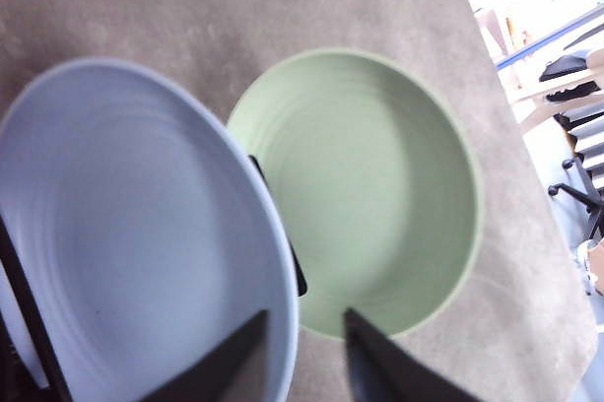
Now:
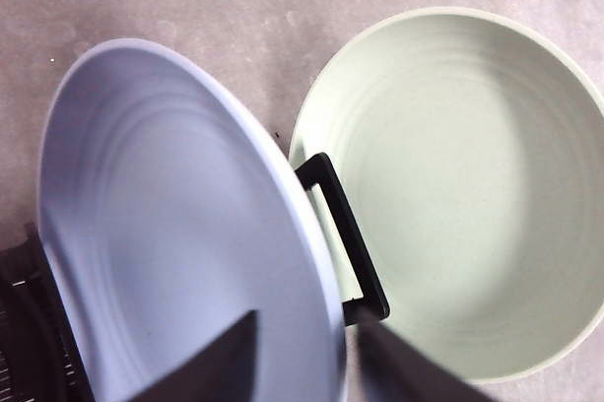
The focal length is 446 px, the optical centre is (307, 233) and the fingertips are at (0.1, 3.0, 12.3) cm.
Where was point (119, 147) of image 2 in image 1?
[83, 143]
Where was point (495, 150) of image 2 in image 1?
[388, 161]
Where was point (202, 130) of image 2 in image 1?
[172, 137]
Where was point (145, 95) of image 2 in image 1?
[115, 102]
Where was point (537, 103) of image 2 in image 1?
[417, 127]
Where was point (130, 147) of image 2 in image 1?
[94, 144]
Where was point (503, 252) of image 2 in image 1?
[393, 240]
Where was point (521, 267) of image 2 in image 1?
[406, 251]
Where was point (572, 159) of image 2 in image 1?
[442, 170]
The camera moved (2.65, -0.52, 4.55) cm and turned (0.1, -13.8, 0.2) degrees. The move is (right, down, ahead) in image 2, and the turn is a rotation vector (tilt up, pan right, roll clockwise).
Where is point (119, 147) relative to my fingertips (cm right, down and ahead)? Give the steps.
In image 1: (83, 143)
Lens distortion: small
With the camera's turn undone = (83, 143) rotated by (-0.1, 13.8, -0.2) degrees = (205, 152)
Parallax in x = 205 − 119 = 86 px
Pixels from centre = 205 − 307 = -102 px
Depth = (focal length × move right − pixels from centre × move ahead) / parallax = (446 × 2.65 − (-102) × 4.55) / 86 = (1181.9 − (-464.1)) / 86 = 1646 / 86 = 19.1 cm
Right of the camera = (x − centre x) × depth / focal length = (119 − 307) × 19.1 / 446 = -8.1 cm
Down from the camera = (y − centre y) × depth / focal length = (147 − 233) × 19.1 / 446 = -3.7 cm
From the fingertips = (right, down, depth) − fingertips = (-8.1, -3.7, 19.1) − (0.1, 3.0, 12.3) = (-8.2, -6.7, 6.8) cm
If I closed now, would that point be between the fingertips? no
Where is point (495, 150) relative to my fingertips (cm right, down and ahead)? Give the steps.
In image 1: (388, 161)
Lens distortion: small, but the point shifts too little to triangulate reliably
Depth ≈ 23.3 cm
Right of the camera = (x − centre x) × depth / focal length = (495 − 307) × 23.3 / 446 = 9.8 cm
Down from the camera = (y − centre y) × depth / focal length = (150 − 233) × 23.3 / 446 = -4.3 cm
From the fingertips = (right, down, depth) − fingertips = (9.8, -4.3, 23.3) − (0.1, 3.0, 12.3) = (9.7, -7.3, 11.0) cm
If I closed now, would that point be between the fingertips? no
